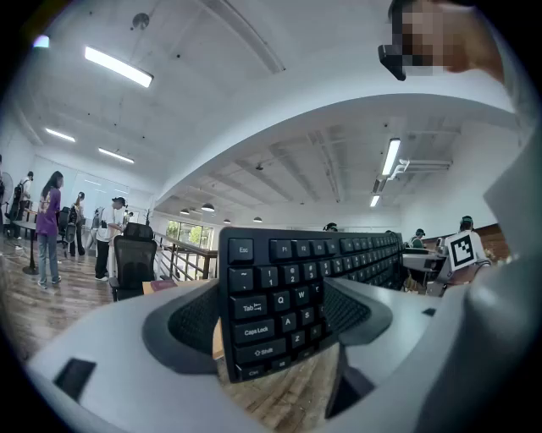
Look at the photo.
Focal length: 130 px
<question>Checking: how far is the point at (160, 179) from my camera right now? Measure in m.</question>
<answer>3.88 m</answer>
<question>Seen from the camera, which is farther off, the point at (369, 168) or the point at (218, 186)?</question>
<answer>the point at (218, 186)</answer>
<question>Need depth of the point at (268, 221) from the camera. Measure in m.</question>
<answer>7.56 m</answer>
